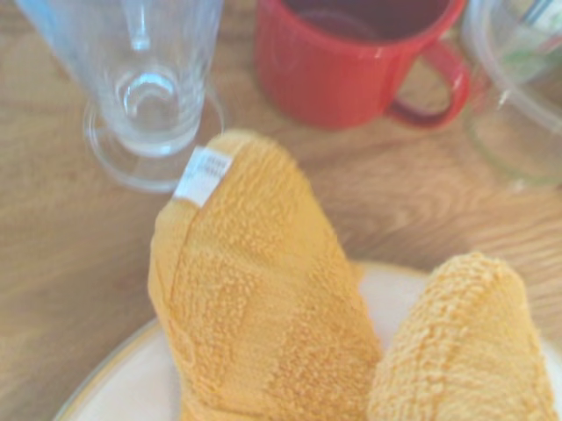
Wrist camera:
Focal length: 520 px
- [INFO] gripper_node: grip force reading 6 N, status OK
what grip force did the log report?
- 6 N
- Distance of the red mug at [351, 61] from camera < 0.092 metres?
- no
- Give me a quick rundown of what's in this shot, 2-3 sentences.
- Two yellow terry cloth-covered shapes, one with a small white tag, reach up from the bottom edge over a white plate. Behind them on a wooden surface are a clear footed glass, a red mug and part of a clear container. The image is a bit blurry.
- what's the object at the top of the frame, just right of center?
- a red mug
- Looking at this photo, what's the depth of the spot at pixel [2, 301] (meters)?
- Its depth is about 0.231 metres.
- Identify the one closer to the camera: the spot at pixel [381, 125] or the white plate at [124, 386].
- Should be the white plate at [124, 386].
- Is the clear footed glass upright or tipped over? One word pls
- Upright
